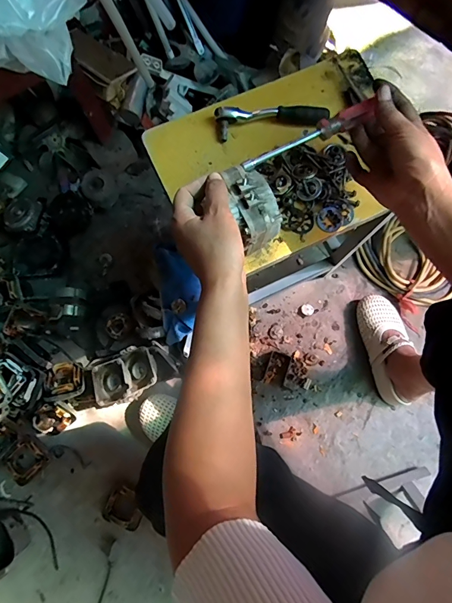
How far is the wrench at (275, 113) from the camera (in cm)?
48.7
